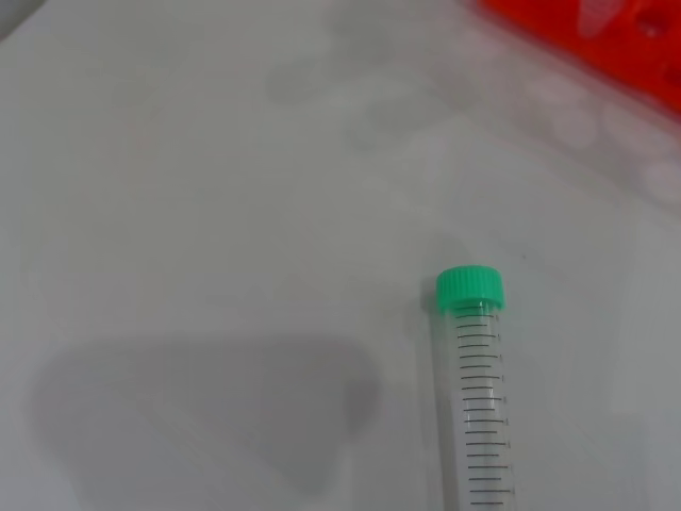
Q1. Does the point at (106, 406) sit beyond the 0.12 meters mark from the camera?
Options: No | Yes
A1. Yes

Q2. Estimate the real-world distance between the rack at (638, 43) and the point at (468, 233).
Options: 0.210 meters | 0.097 meters
A2. 0.097 meters

Q3. Tell me the distance between the camera and the rack at (638, 43).
Options: 0.362 meters | 0.244 meters
A3. 0.244 meters

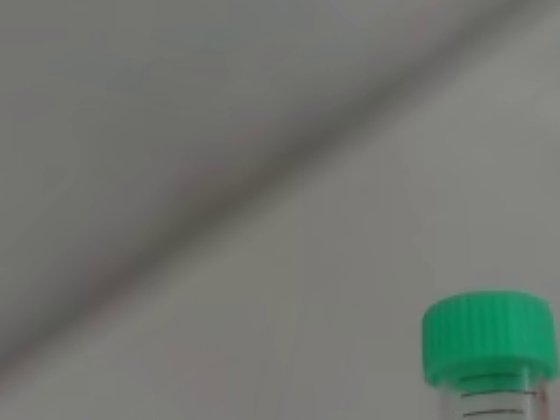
Q4. Does the point at (315, 388) sit beyond the 0.25 meters mark from the camera?
Options: No | Yes
A4. Yes

Q5. Estimate the real-world distance between the point at (332, 356) and the point at (266, 360).
Options: 0.033 meters | 0.018 meters
A5. 0.018 meters

Q6. Tell me the distance between the camera and the point at (332, 356).
Options: 0.199 meters | 0.345 meters
A6. 0.345 meters

